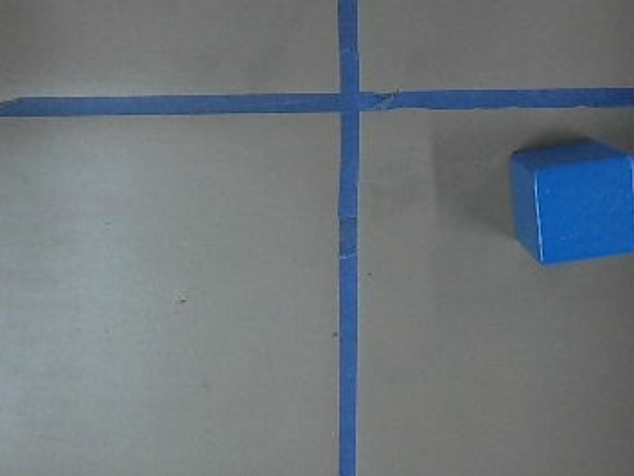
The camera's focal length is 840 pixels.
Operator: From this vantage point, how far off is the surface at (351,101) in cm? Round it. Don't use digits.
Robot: forty-four centimetres
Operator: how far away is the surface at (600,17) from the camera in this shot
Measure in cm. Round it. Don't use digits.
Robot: forty-three centimetres
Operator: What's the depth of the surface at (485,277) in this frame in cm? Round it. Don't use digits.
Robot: forty-seven centimetres
